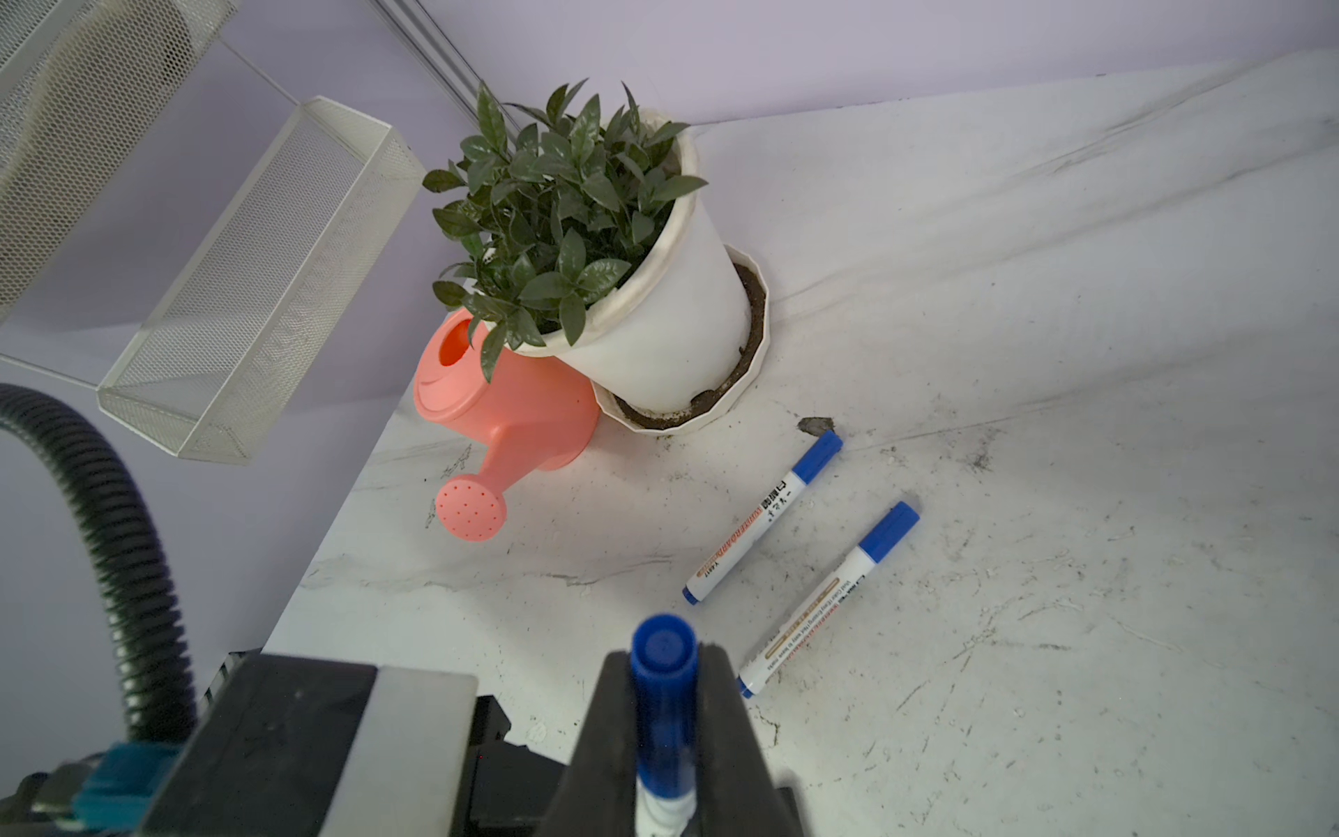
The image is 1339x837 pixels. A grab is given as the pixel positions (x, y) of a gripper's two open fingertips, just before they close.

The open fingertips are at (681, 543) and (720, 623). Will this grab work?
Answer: No

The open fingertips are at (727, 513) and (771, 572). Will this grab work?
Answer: Yes

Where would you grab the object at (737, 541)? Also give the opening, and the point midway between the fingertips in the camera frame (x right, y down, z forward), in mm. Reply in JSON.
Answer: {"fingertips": [[748, 503], [783, 543]], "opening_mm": 33, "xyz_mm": [68, 69, 304]}

